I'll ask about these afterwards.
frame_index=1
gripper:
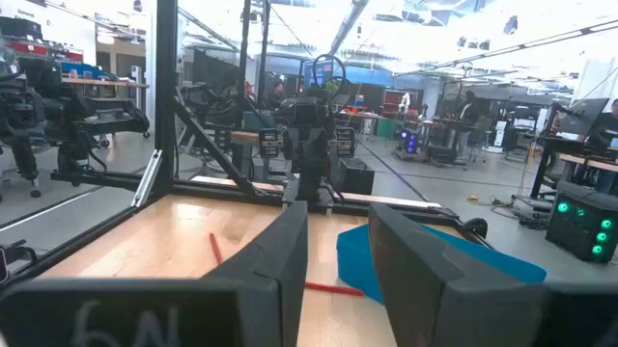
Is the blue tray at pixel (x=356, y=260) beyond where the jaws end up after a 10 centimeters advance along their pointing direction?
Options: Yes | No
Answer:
Yes
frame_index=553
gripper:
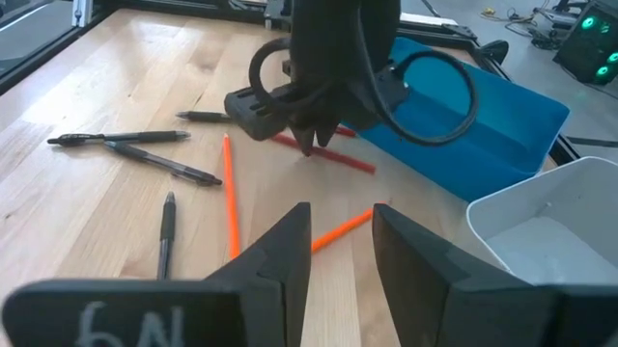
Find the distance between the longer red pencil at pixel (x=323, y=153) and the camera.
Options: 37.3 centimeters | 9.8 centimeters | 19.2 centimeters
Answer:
37.3 centimeters
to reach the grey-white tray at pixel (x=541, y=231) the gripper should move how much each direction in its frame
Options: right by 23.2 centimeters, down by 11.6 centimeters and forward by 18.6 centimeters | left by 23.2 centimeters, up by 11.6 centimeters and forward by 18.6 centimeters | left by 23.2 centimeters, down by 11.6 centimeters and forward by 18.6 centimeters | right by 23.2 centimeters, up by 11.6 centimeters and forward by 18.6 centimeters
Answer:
right by 23.2 centimeters, down by 11.6 centimeters and forward by 18.6 centimeters
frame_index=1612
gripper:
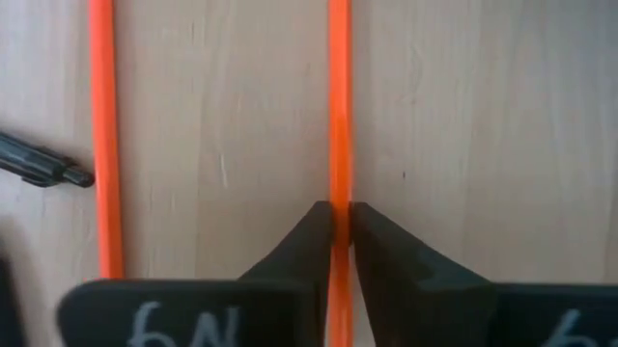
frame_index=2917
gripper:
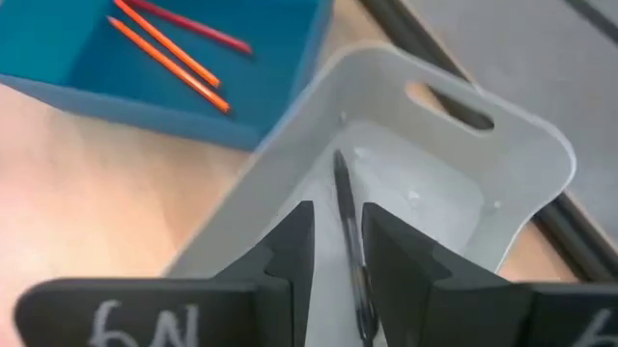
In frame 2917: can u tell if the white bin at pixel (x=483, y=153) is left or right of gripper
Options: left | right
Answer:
right
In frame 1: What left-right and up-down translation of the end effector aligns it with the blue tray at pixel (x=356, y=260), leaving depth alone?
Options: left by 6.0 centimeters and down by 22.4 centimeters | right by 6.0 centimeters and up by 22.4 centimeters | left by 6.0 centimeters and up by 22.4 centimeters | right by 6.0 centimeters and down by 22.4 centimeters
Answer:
right by 6.0 centimeters and down by 22.4 centimeters
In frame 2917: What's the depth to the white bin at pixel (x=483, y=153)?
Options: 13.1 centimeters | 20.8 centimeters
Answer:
20.8 centimeters
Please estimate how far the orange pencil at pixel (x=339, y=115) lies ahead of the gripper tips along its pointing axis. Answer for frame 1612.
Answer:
0.6 centimeters
